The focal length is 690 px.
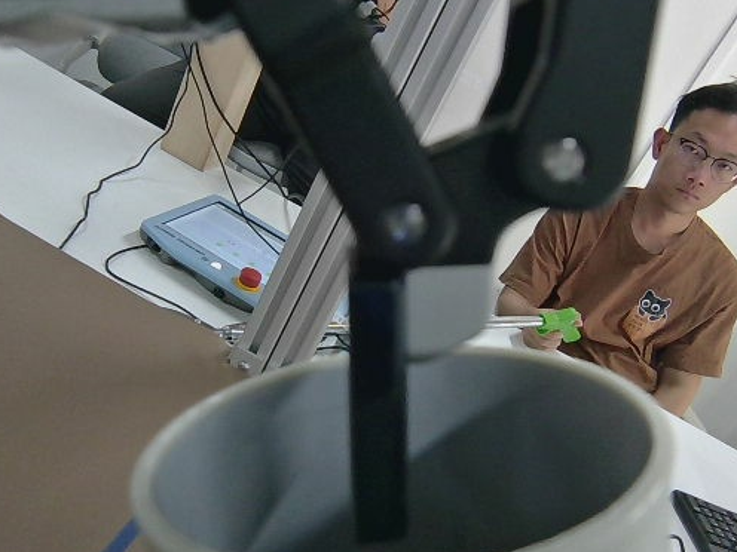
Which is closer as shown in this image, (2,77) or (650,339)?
(2,77)

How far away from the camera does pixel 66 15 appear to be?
95 mm

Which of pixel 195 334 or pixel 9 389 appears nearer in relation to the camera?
pixel 9 389

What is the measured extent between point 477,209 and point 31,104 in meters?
1.270

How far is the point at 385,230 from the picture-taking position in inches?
3.70

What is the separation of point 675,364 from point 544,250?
38.5 cm

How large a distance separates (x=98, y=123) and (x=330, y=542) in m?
1.240

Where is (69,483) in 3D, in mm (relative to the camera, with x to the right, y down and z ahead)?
(-193, 134, 440)

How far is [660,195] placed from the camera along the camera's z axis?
4.773ft

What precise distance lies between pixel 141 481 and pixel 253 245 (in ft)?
3.031

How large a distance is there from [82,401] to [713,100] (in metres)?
1.324

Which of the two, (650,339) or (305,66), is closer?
(305,66)

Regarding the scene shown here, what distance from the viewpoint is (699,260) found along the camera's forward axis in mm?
1494

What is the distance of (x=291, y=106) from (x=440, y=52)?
424 mm

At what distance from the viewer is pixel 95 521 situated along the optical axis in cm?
42.4

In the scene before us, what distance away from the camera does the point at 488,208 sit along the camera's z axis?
0.097 meters

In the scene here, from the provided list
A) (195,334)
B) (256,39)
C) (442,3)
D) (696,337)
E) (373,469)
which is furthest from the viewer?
(696,337)

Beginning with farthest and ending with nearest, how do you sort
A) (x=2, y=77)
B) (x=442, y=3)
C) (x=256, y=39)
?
(x=2, y=77) > (x=442, y=3) > (x=256, y=39)

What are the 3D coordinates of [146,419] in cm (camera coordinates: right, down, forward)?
(-16.8, 10.9, 51.8)

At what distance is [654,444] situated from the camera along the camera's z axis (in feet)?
0.369

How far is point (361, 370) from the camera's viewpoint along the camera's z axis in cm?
10.6

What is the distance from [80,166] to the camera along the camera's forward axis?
106.0 cm

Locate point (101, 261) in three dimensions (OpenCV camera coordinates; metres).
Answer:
(-0.338, -0.018, 0.868)
